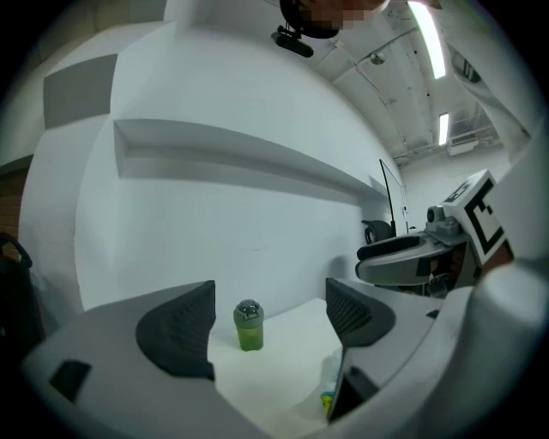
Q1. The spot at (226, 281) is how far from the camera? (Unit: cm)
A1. 46.8

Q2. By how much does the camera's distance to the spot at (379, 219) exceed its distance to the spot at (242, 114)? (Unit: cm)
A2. 92.1

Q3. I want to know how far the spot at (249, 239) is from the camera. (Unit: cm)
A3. 54.5

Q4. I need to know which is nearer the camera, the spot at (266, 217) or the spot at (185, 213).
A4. spot at (185, 213)

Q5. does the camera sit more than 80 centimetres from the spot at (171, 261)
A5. no

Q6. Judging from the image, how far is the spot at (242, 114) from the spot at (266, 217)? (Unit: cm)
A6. 45.3

